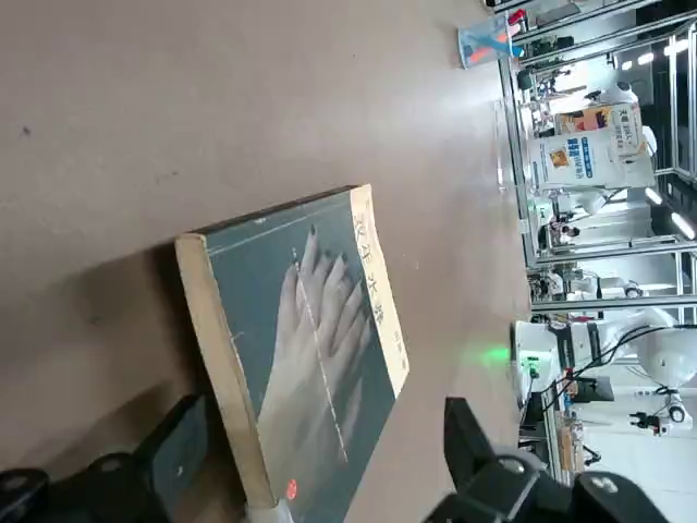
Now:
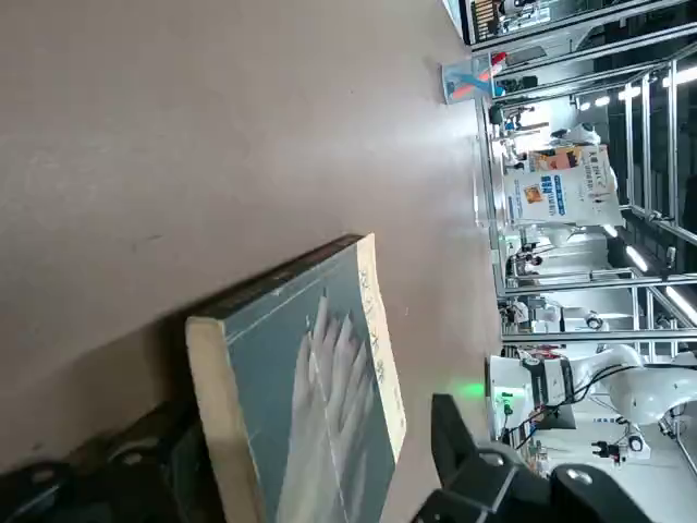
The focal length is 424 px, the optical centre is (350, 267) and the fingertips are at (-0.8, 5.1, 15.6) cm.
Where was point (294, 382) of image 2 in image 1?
[280, 303]
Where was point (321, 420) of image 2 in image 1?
[310, 341]
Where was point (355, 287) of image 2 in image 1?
[349, 231]
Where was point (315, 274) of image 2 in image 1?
[302, 211]
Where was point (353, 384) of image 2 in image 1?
[346, 317]
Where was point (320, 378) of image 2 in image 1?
[309, 305]
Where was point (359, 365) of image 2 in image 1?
[354, 302]
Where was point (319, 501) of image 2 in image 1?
[308, 410]
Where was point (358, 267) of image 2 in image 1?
[353, 213]
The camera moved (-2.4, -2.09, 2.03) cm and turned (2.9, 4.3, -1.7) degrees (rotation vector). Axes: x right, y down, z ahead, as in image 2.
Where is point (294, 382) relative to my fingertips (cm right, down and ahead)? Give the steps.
Same point in image 1: (280, 303)
Lens distortion: small
Without the rotation = (280, 303) rotated by (-2.9, -4.3, 1.7) degrees = (245, 323)
Disparity in y = 323 − 382 = -59 px
Pixels from centre = 323 − 267 = 56 px
Depth = (focal length × move down − pixels from centre × move ahead) ÷ disparity = (424 × (-2.09) − 56 × 2.03) ÷ (-59) = (-886.16 − 113.68) ÷ (-59) = -999.84 ÷ (-59) = 16.9 cm
Right of the camera = (x − centre x) × depth ÷ focal length = (294 − 350) × 16.9 ÷ 424 = -2.2 cm
Down from the camera = (y − centre y) × depth ÷ focal length = (382 − 267) × 16.9 ÷ 424 = 4.6 cm
From the fingertips = (right, down, depth) − fingertips = (-2.2, 4.6, 16.9) − (-0.8, 5.1, 15.6) = (-1.4, -0.5, 1.3) cm
Between the fingers? maybe
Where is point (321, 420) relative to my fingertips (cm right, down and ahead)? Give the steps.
Same point in image 1: (310, 341)
Lens distortion: small
Without the rotation = (310, 341) rotated by (-2.9, -4.3, 1.7) degrees = (274, 362)
Disparity in y = 362 − 420 = -58 px
Pixels from centre = 362 − 267 = 95 px
Depth = (focal length × move down − pixels from centre × move ahead) ÷ disparity = (424 × (-2.09) − 95 × 2.03) ÷ (-58) = (-886.16 − 192.85) ÷ (-58) = -1079.01 ÷ (-58) = 18.6 cm
Right of the camera = (x − centre x) × depth ÷ focal length = (321 − 350) × 18.6 ÷ 424 = -1.3 cm
Down from the camera = (y − centre y) × depth ÷ focal length = (420 − 267) × 18.6 ÷ 424 = 6.7 cm
From the fingertips = (right, down, depth) − fingertips = (-1.3, 6.7, 18.6) − (-0.8, 5.1, 15.6) = (-0.5, 1.6, 3.0) cm
Between the fingers? no
